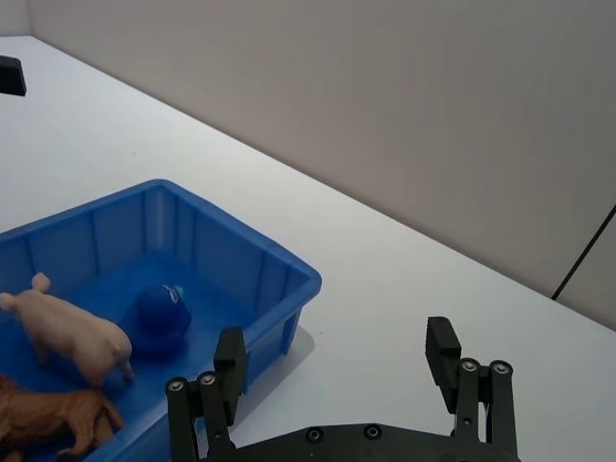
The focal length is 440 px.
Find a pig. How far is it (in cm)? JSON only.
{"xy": [58, 327], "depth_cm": 26.3}
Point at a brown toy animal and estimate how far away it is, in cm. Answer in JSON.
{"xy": [13, 419], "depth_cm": 22.7}
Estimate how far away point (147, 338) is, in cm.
30.0
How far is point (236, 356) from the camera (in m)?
0.151
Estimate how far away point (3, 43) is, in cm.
76.9
